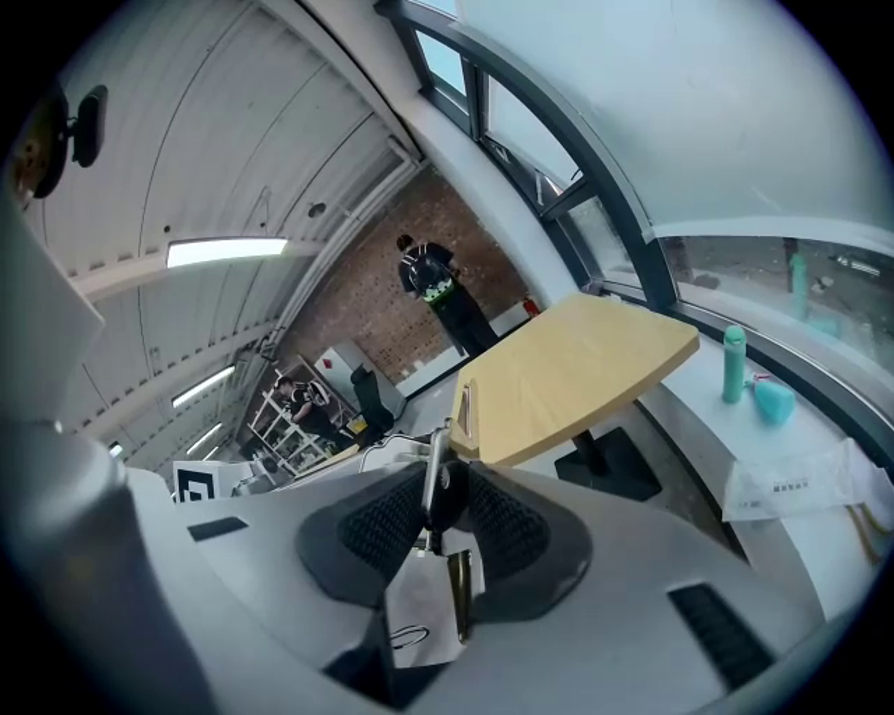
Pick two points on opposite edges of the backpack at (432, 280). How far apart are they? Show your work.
Real size ~ 44.8 cm
Edges: (416, 256), (443, 297)
Size in pixels = sqrt((443 - 416)**2 + (297 - 256)**2) = 49 px
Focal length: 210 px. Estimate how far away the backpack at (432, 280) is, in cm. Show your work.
Distance from the camera = focal length * real size / size in pixels = 210 * 44.8 / 49 = 192.0 cm
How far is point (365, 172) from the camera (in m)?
2.09
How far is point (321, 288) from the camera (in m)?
3.12
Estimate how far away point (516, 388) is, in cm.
55.3
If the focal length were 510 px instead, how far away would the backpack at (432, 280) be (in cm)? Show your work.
Distance from the camera = focal length * real size / size in pixels = 510 * 44.8 / 49 = 466.3 cm
